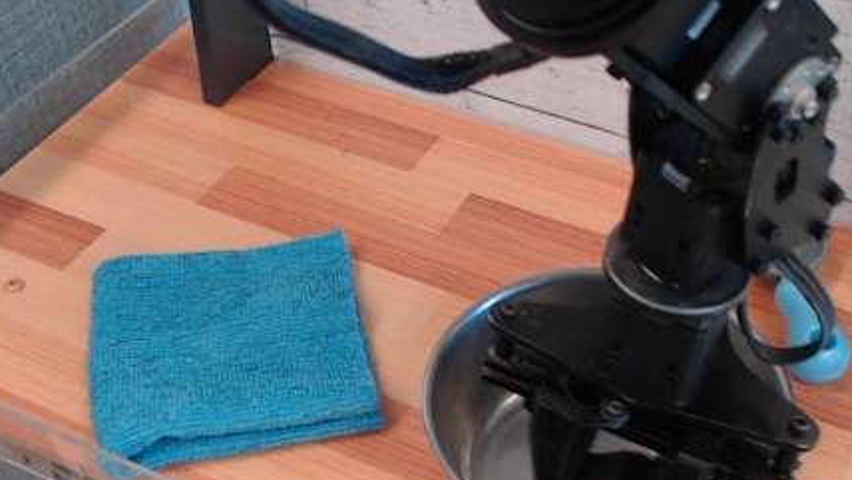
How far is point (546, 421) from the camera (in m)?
0.371
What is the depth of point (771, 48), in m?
0.250
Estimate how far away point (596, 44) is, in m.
0.210
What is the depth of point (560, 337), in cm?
36.4
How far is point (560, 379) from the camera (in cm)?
36.9
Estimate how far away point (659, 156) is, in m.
0.301
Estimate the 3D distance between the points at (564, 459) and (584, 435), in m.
0.017
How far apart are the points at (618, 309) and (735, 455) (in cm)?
6.5
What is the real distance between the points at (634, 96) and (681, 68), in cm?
5.2
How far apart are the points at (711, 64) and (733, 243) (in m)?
0.074
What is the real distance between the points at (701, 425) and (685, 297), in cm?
6.0
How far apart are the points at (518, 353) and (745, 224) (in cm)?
11.1
